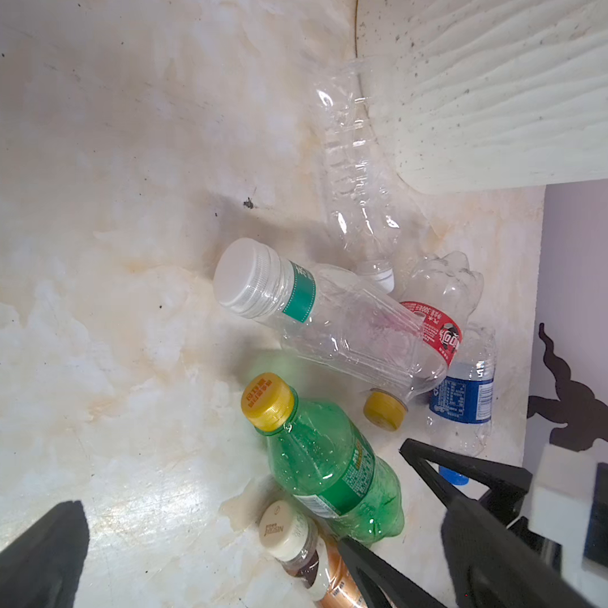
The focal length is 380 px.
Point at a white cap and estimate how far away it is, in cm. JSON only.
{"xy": [283, 526], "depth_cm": 25.3}
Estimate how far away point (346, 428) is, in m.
0.24
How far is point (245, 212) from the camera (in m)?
0.25
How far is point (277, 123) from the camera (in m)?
0.26
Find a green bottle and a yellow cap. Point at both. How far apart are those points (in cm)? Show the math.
Green bottle: at (329, 469), depth ≈ 22.9 cm
Yellow cap: at (269, 401), depth ≈ 21.7 cm
Difference in the image plane ≈ 5.5 cm
Depth difference = 22.9 − 21.7 = 1.2 cm
Total distance = √(difference in the image plane² + depth difference²) = √(5.5² + 1.2²) = 5.6 cm
